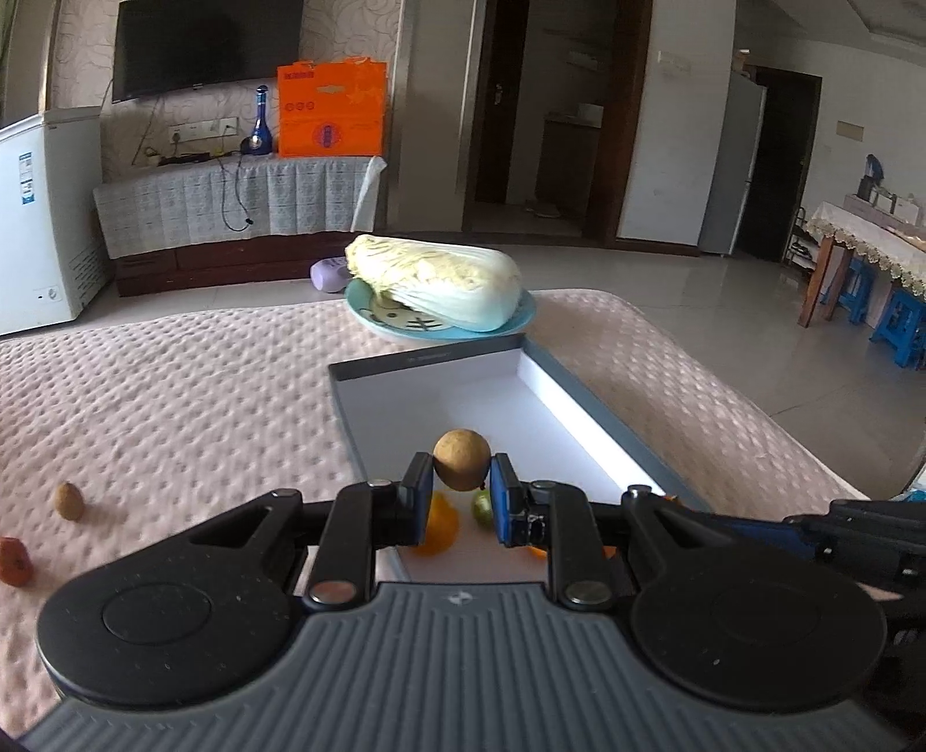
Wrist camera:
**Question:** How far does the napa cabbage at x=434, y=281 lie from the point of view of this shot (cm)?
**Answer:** The camera sees the napa cabbage at x=434, y=281 at a depth of 42.3 cm.

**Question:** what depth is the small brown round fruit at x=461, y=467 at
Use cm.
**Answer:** The distance between the lens and the small brown round fruit at x=461, y=467 is 14.9 cm.

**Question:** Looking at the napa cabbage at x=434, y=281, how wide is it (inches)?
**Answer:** For the napa cabbage at x=434, y=281, the width is 3.0 in.

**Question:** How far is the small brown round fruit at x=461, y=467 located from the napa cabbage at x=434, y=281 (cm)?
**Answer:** The small brown round fruit at x=461, y=467 and the napa cabbage at x=434, y=281 sit about 30.0 cm from each other.

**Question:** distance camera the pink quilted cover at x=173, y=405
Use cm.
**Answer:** The distance from the camera to the pink quilted cover at x=173, y=405 is 31.1 cm.

